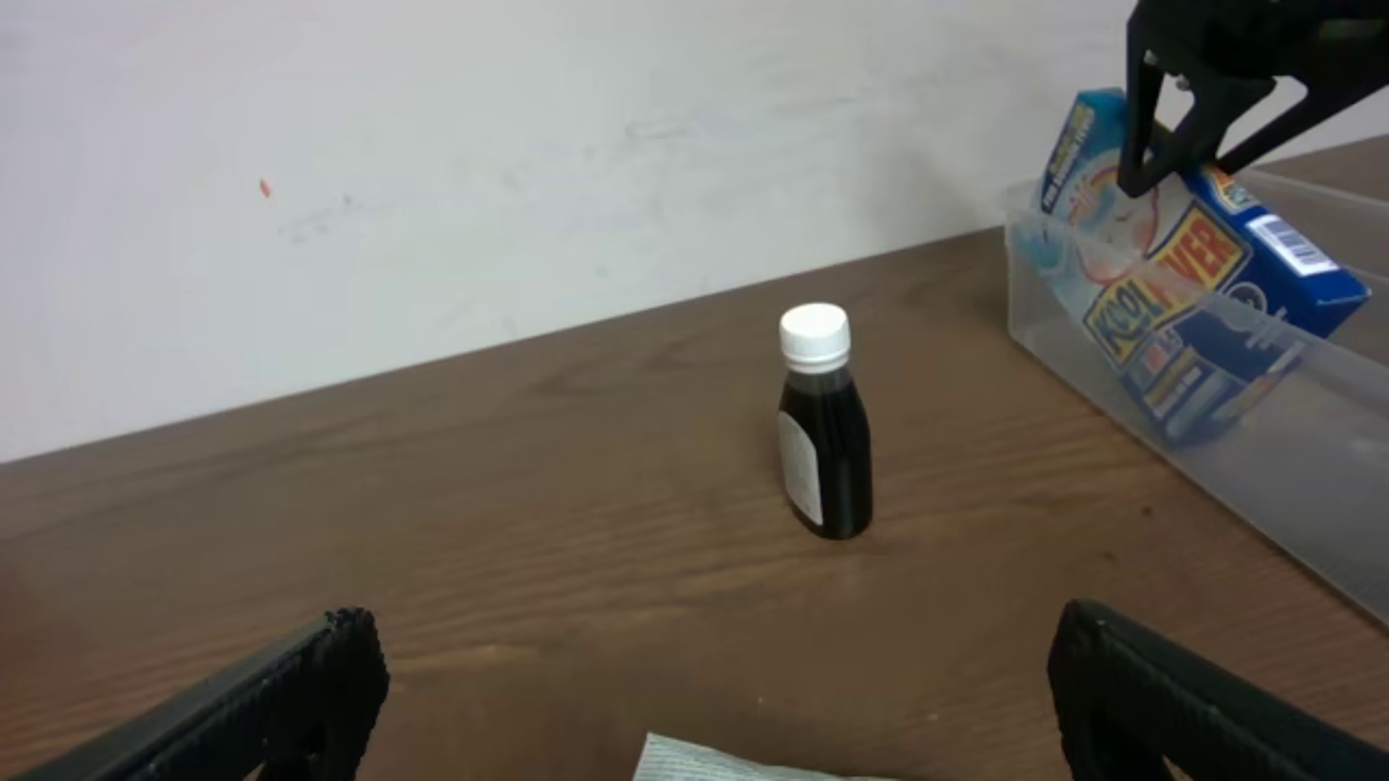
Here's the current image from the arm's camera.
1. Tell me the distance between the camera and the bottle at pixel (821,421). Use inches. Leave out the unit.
12.4
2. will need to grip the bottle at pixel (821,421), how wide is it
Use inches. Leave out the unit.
1.6
